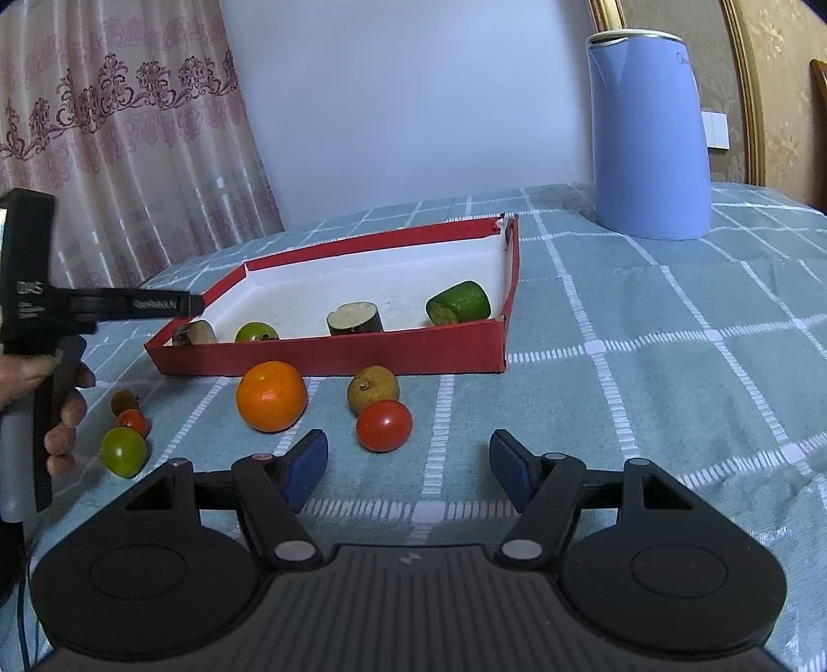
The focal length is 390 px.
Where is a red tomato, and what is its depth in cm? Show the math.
Pixel: (386, 423)
Edges: (356, 425), (412, 425)
Span in pixels = 412 − 356 = 56 px
Actual span ≈ 2.7 cm
Distance from the camera = focal length × actual span / span in pixels = 390 × 2.7 / 56 = 18.8 cm
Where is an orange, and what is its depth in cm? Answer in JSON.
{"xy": [271, 395], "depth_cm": 20.6}
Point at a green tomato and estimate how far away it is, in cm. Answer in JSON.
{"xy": [124, 451], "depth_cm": 19.6}
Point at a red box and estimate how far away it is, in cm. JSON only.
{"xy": [288, 290], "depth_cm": 40.6}
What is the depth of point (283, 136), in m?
1.195
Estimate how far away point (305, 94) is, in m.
1.073
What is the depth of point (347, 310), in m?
0.250
